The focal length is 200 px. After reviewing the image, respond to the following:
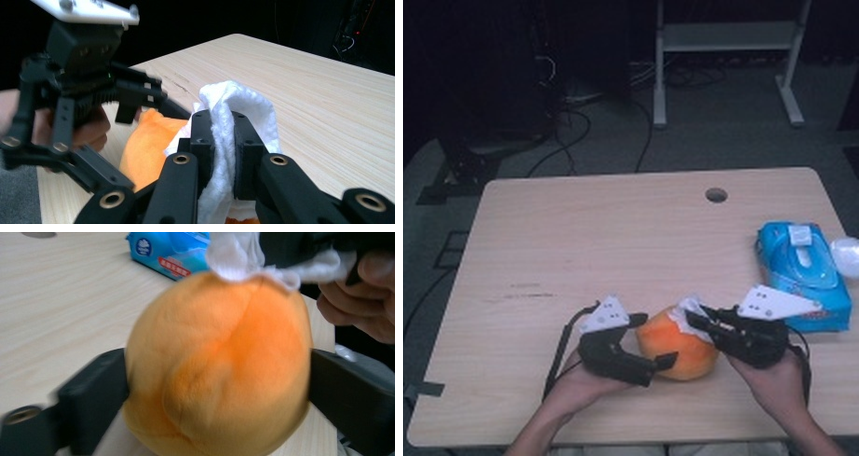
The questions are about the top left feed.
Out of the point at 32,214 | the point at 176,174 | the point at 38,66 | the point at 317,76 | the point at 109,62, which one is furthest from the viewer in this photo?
the point at 32,214

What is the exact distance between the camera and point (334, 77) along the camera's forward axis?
40.8 centimetres

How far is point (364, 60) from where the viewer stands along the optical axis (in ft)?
5.059

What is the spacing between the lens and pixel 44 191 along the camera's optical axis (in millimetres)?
242

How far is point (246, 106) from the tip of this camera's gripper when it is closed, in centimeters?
2.3

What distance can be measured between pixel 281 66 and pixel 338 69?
0.115 metres

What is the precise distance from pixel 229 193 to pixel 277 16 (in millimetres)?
1546

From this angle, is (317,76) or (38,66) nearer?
(38,66)

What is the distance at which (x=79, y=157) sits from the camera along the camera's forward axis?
118 mm

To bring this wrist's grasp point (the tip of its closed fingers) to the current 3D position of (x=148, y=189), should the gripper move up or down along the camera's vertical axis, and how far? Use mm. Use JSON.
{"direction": "down", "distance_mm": 19}

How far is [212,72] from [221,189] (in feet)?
1.324

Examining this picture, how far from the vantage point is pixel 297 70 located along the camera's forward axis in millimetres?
441

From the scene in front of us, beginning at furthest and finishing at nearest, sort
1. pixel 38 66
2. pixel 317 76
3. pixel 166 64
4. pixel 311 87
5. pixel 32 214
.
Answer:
pixel 32 214 > pixel 166 64 > pixel 317 76 > pixel 311 87 > pixel 38 66

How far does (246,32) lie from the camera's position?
118.6 cm

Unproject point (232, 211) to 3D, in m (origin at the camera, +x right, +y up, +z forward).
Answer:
(0.015, -0.043, 0.088)

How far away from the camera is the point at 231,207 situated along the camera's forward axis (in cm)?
8.7

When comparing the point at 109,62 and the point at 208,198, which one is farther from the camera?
the point at 109,62

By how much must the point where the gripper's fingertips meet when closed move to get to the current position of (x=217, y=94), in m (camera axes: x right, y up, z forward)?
(0.002, 0.016, -0.004)

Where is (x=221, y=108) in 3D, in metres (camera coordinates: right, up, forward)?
(0.011, 0.001, 0.095)

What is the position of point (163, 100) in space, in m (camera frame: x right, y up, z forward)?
(-0.032, 0.011, 0.192)

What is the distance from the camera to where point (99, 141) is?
0.641 feet

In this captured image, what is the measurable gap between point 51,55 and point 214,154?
5.64 inches

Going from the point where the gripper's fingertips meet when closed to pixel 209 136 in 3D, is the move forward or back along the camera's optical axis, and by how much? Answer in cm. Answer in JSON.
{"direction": "back", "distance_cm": 3.2}

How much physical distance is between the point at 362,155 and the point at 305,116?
90 millimetres

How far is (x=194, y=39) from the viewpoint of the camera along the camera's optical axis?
88.3cm

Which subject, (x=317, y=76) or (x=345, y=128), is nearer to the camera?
(x=345, y=128)

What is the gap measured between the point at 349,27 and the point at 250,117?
184.7 centimetres
